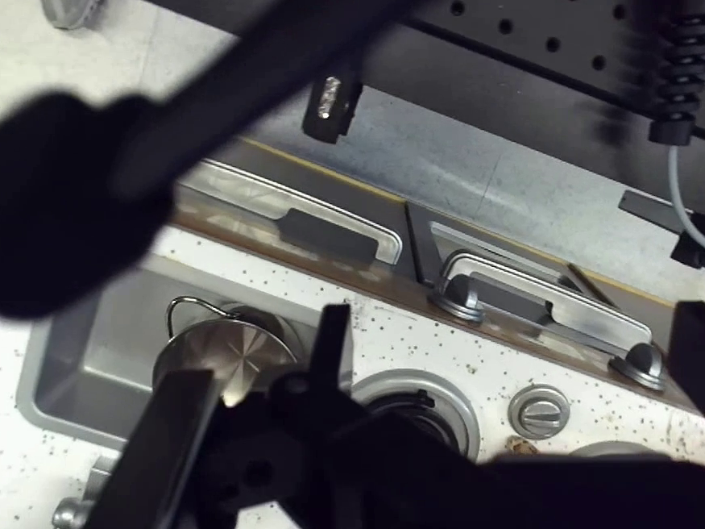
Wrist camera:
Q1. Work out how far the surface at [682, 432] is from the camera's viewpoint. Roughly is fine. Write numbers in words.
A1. Five hundred fifteen millimetres.

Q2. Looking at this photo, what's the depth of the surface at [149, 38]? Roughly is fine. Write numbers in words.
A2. One thousand eighty-one millimetres.

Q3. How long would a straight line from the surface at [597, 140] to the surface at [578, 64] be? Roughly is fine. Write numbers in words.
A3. Forty-six millimetres.

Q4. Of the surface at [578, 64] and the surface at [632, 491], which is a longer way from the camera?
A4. The surface at [578, 64].

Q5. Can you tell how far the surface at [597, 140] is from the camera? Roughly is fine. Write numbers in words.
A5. Three hundred twenty-one millimetres.

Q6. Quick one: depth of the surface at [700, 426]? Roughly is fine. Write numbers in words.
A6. Five hundred twelve millimetres.

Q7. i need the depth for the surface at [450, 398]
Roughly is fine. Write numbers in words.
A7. Five hundred seventeen millimetres.

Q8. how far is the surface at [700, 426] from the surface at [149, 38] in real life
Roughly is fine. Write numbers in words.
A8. One thousand thirty-six millimetres.

